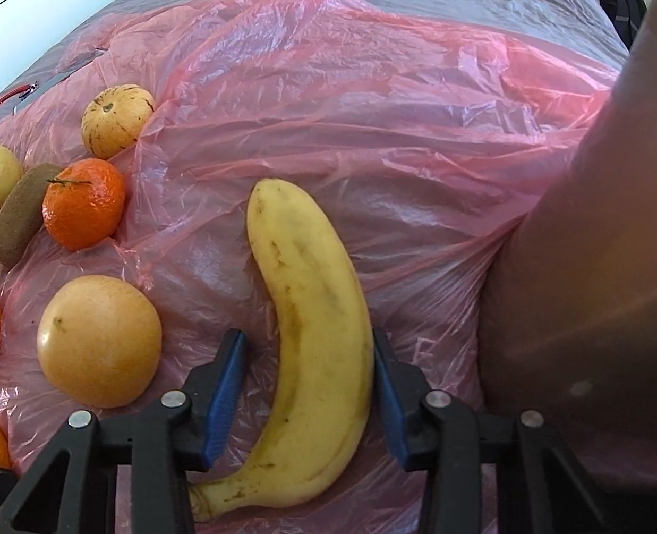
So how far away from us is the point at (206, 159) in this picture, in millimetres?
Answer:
139 millimetres.
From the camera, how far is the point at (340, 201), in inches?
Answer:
5.1 inches.
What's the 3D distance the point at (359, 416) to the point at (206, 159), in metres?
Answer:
0.126 metres.
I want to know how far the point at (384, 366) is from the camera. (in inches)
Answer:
3.6 inches.
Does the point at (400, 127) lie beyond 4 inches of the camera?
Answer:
Yes.
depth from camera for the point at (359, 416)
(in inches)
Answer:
3.4 inches.
